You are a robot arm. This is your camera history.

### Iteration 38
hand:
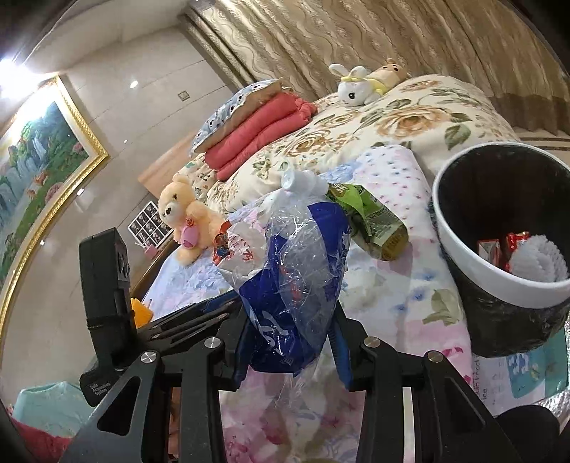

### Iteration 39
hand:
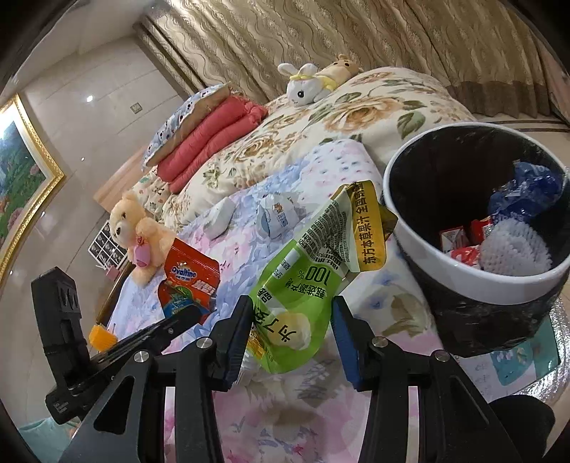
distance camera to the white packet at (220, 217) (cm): 38.4
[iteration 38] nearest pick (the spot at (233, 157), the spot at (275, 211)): spot at (275, 211)
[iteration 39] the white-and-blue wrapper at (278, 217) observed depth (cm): 26.3
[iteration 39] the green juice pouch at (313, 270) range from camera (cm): 11.7
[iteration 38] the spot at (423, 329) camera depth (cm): 13.7
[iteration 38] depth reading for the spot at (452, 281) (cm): 15.0
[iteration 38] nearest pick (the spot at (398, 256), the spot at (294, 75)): spot at (398, 256)
